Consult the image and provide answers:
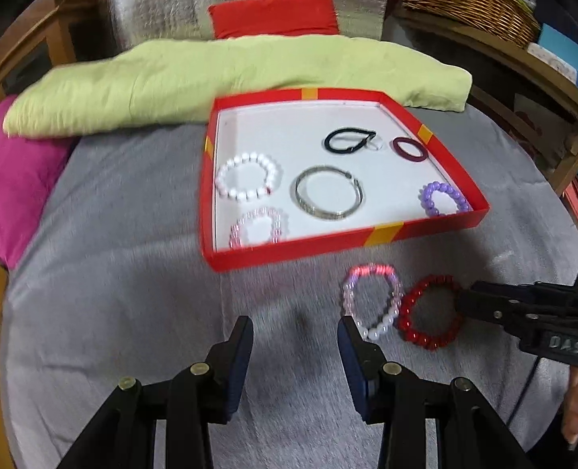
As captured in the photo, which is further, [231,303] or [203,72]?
[203,72]

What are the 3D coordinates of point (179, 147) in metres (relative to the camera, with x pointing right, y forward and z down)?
(-0.145, 0.294, -0.120)

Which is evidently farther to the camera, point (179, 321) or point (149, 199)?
point (149, 199)

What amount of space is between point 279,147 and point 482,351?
28.7cm

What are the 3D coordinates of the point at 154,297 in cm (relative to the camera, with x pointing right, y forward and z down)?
(-10.9, 17.3, 4.8)

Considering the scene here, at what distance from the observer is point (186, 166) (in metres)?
0.269

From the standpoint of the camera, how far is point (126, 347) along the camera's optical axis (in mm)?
146

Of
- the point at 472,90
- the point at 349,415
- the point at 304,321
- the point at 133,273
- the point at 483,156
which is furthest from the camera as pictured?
the point at 472,90

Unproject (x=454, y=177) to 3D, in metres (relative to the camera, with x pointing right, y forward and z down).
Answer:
(0.189, 0.233, -0.071)

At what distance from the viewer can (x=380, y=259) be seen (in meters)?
0.188

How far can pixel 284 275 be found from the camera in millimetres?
183

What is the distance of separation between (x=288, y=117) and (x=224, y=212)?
0.184 m

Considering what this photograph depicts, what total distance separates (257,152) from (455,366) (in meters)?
0.281

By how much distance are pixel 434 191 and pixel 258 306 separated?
0.213 meters

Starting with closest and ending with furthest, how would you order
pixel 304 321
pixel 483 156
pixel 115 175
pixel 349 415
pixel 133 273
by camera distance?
pixel 349 415
pixel 304 321
pixel 133 273
pixel 115 175
pixel 483 156

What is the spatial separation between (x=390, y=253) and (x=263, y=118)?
249 millimetres

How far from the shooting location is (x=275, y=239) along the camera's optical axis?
7.66 inches

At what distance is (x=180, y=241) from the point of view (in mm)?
204

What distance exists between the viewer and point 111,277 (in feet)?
0.598

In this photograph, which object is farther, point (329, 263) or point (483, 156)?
point (483, 156)

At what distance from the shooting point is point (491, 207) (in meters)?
0.230

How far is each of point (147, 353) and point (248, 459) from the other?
0.104 meters

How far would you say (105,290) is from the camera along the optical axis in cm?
17.5
